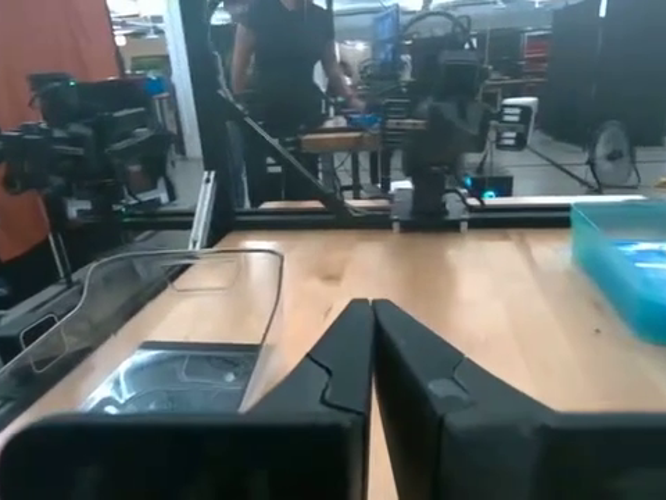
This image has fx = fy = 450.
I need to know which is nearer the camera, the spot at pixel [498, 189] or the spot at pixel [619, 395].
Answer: The spot at pixel [619, 395].
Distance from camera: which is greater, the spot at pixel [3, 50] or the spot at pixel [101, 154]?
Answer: The spot at pixel [3, 50].
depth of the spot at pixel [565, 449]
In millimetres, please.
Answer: 36 millimetres.
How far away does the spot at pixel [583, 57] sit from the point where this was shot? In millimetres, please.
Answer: 4818 millimetres.
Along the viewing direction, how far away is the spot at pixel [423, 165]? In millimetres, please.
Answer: 723 millimetres.
